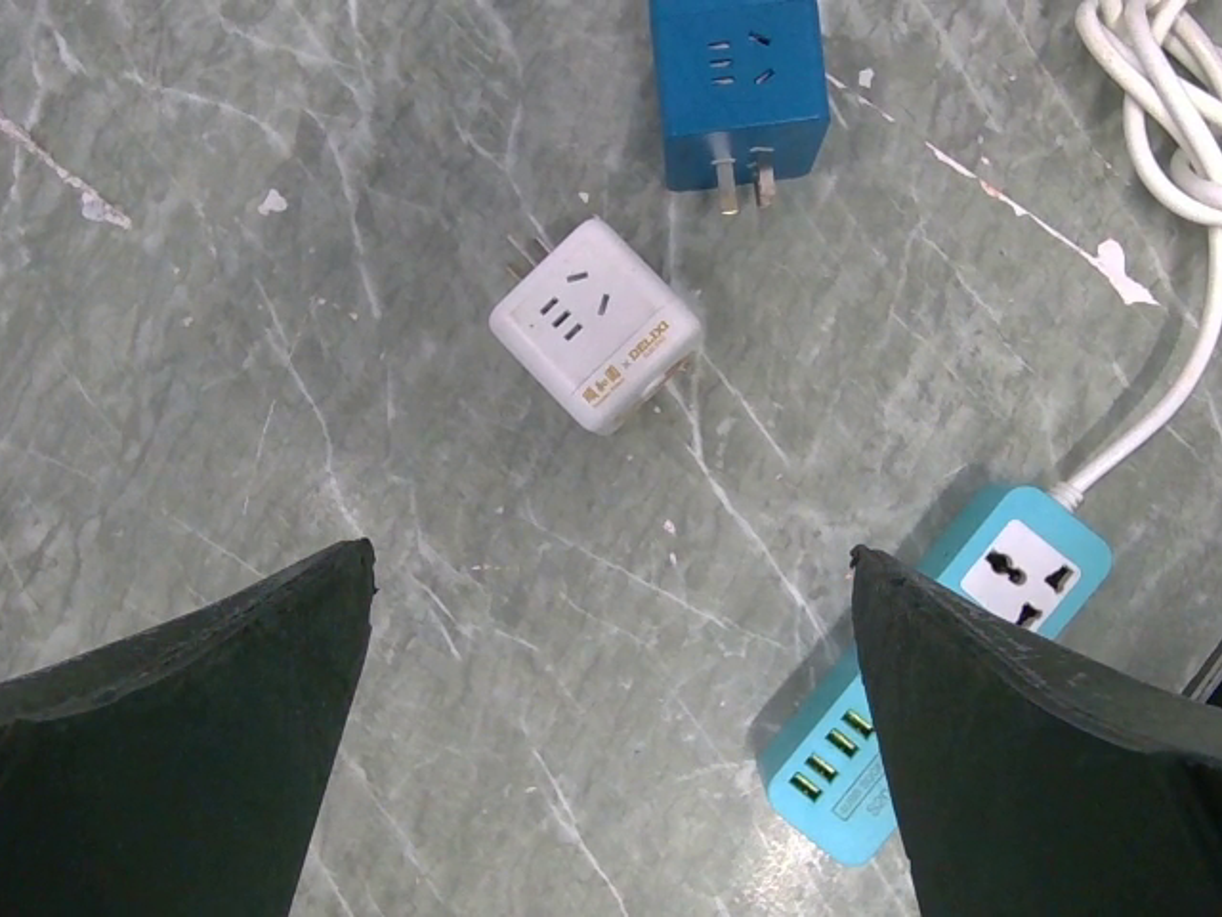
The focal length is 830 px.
> Rejecting the object shown higher in the frame, which of the blue cube adapter or the white cube socket would be chosen?
the white cube socket
> Shove the teal power strip away from the white cube socket: does it go left or right in this picture?
right
> Suppose the image is cut down the middle and the two halves trade places. Would the teal power strip then sit in the right-hand half?
no
> With a dark bar growing down from the image's top, would the teal power strip stay uncovered longer than the white cube socket?
yes
